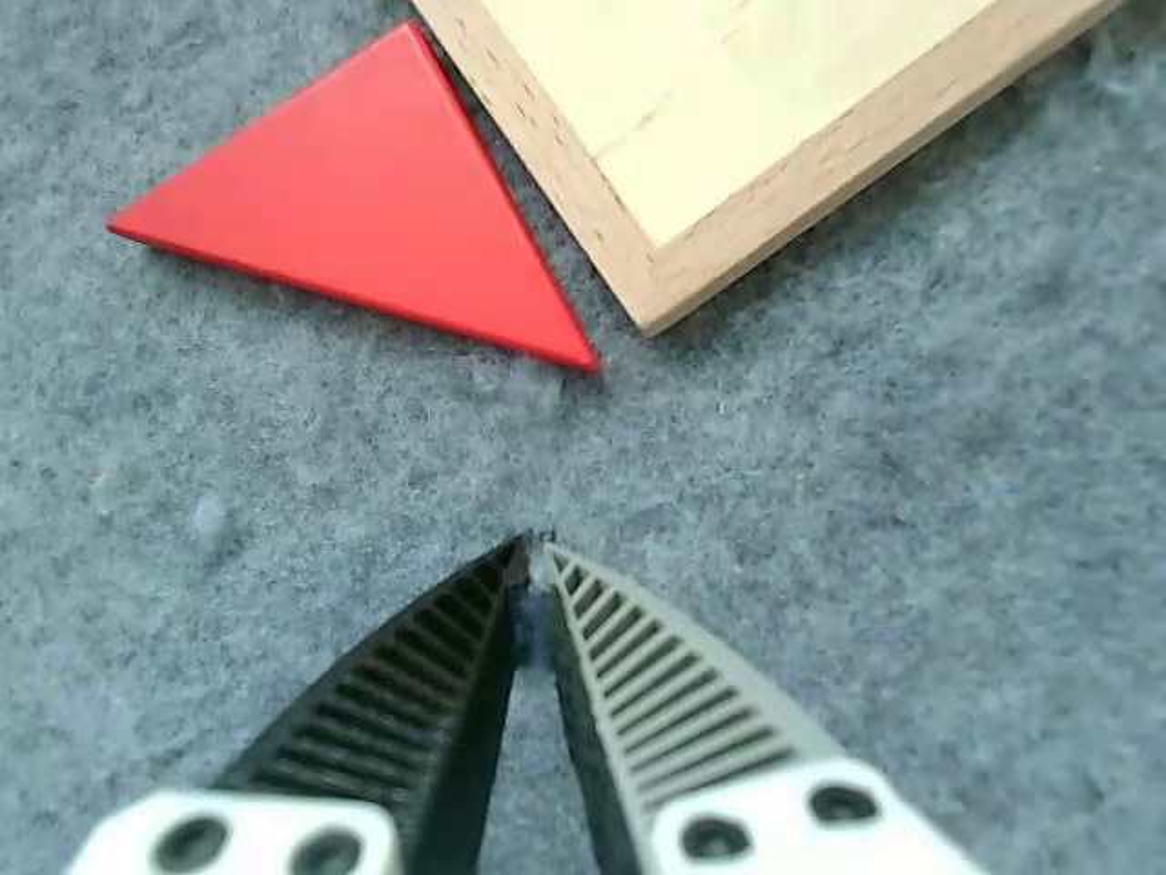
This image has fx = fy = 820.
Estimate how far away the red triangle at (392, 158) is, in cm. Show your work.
Physical size ≈ 4.5 cm
Edges: (352, 300), (425, 45)
Size in the image = √((425 − 352)² + (300 − 45)²) = 265 px
Depth = focal length × physical size / size in the image = 820 × 4.5 / 265 = 13.9 cm
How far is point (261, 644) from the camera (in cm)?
15.1
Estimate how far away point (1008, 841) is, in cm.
12.1
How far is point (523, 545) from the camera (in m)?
0.133
